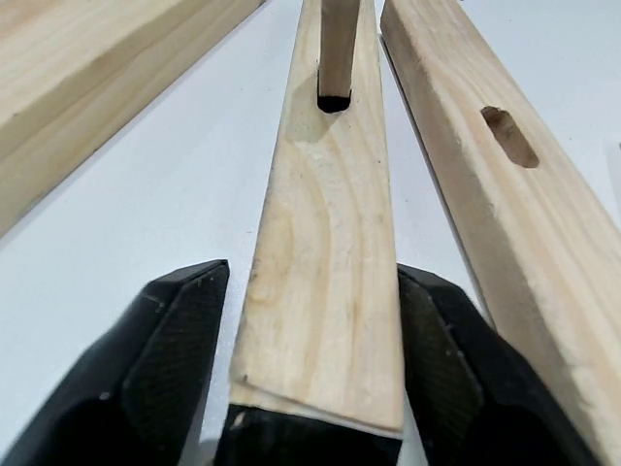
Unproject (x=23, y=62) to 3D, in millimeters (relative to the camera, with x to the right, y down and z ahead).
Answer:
(-101, -67, 101)

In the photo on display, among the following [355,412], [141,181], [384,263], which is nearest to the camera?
[355,412]

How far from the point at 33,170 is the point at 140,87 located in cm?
5.5

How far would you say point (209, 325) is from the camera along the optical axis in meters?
0.081

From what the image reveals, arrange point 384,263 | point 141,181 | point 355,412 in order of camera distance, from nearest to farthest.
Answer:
point 355,412
point 384,263
point 141,181

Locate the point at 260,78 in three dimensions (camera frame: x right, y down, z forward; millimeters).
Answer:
(-24, -85, 146)

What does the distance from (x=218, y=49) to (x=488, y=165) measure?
0.147 metres

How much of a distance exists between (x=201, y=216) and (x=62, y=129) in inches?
2.28

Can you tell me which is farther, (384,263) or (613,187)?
(613,187)

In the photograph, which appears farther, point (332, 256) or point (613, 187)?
point (613, 187)

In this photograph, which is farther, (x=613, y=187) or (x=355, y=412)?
(x=613, y=187)

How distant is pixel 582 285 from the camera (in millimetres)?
74

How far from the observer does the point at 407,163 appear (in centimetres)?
12.1

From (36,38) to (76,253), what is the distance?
0.089 metres

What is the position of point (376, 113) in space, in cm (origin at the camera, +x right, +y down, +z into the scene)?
(2.4, -4.9, 10.6)

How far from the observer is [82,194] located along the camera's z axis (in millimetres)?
106

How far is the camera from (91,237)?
0.098m

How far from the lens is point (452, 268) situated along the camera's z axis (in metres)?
0.097

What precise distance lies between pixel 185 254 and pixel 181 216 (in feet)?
0.051

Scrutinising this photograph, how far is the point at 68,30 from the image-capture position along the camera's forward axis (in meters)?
0.114

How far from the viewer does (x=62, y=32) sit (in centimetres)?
11.2

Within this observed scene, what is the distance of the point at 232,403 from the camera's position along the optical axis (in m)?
0.060

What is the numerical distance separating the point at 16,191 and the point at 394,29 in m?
0.179
